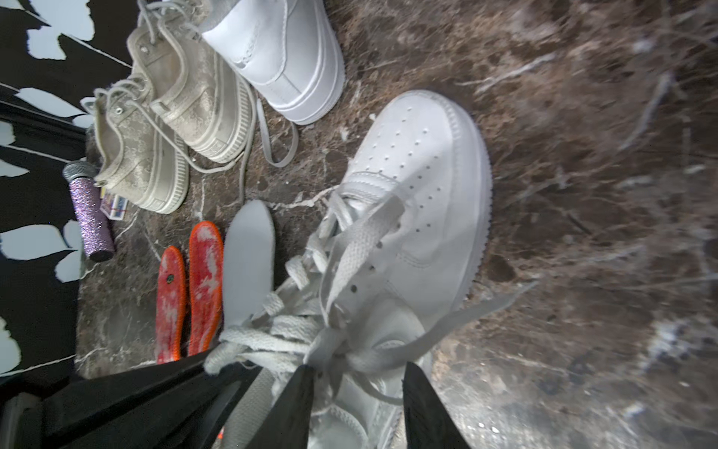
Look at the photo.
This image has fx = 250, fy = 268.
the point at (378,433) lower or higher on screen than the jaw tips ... lower
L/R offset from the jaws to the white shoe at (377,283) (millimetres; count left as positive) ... -11
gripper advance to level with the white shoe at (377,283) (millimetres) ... 45
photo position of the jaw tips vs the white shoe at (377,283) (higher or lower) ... lower
